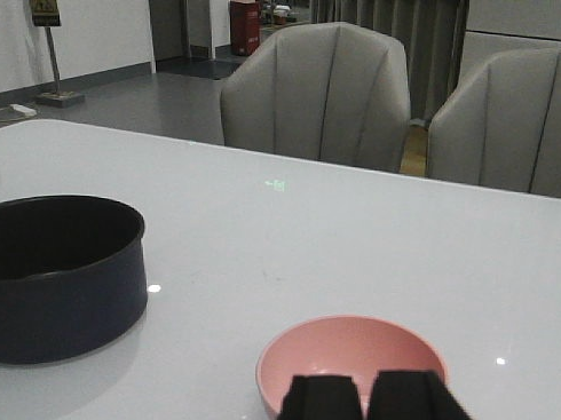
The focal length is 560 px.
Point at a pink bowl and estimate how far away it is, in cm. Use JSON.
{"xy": [350, 346], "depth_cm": 46.2}
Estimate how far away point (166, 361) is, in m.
0.486
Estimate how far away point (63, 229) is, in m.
0.580
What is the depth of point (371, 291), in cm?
61.0
